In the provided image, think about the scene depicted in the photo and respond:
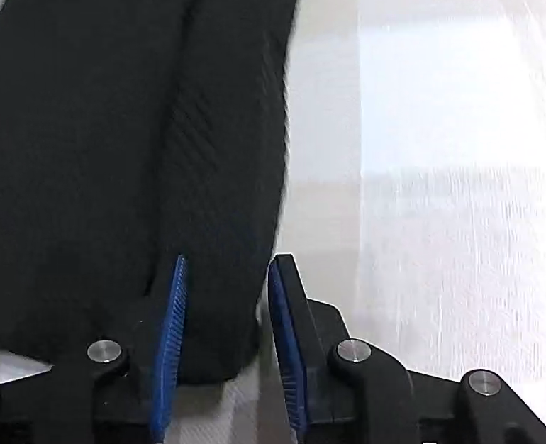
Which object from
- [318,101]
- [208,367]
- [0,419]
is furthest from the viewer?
[318,101]

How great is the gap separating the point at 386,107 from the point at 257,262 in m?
0.084

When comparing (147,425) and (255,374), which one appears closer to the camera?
(147,425)

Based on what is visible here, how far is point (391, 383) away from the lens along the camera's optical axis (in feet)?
0.244

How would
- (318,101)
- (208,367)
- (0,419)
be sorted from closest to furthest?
(0,419)
(208,367)
(318,101)

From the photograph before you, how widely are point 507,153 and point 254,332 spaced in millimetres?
113

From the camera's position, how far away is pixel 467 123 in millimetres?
158

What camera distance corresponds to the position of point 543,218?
134mm

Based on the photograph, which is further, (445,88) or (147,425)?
(445,88)

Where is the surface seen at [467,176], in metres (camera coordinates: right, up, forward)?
(0.073, 0.015, 0.150)

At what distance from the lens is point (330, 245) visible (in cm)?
15.6

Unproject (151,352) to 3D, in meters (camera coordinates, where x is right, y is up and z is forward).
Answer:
(-0.024, -0.027, 0.084)

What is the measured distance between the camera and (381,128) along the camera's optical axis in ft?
0.552

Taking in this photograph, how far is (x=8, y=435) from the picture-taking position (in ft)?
0.204

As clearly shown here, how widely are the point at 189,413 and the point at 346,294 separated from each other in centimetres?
6.8

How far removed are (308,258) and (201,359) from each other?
5.2cm

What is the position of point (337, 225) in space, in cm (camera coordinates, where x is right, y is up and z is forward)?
(2.4, -0.1, 15.8)

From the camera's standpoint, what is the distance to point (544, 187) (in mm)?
138

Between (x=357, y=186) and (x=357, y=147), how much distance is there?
0.057 feet

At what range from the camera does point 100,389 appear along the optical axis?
72 mm

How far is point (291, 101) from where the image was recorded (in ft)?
0.616

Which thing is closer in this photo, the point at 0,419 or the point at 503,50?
the point at 0,419

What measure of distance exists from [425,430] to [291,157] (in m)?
0.124
